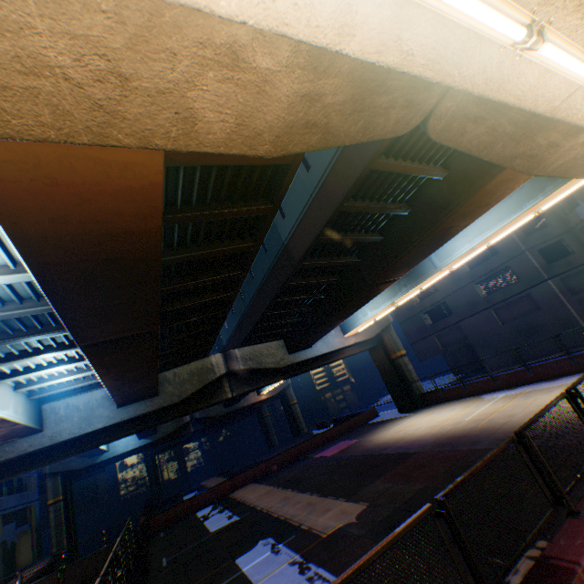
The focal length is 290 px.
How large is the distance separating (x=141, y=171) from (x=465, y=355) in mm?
41579

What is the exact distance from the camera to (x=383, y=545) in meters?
3.52

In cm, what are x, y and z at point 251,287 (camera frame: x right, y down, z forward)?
(-235, -24, 1692)

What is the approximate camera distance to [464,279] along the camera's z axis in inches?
1216

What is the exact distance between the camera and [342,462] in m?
17.8

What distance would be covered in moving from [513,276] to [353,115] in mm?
31070

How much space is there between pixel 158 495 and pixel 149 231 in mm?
89055

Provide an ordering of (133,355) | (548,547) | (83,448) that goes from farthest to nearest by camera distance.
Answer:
1. (83,448)
2. (133,355)
3. (548,547)

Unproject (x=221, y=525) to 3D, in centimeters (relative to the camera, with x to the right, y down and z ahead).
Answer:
(-373, 1231, 1541)

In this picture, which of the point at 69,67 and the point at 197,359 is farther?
the point at 197,359

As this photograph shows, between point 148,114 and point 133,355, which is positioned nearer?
point 148,114

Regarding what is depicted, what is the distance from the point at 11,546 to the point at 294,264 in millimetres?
39412

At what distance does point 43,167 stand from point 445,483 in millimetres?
12818

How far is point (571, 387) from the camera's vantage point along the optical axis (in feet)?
20.2

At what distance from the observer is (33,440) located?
14.5 meters

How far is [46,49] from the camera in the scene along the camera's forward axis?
205 centimetres

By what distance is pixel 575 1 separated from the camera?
8.41 ft

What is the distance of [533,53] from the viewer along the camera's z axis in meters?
2.73

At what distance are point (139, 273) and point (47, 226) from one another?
6.48 feet

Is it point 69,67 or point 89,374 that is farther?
point 89,374

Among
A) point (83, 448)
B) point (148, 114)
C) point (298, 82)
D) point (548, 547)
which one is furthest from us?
point (83, 448)

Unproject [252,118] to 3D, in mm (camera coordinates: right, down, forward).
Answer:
(-420, -1838, 3088)

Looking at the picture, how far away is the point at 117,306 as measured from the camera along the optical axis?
7.02 meters
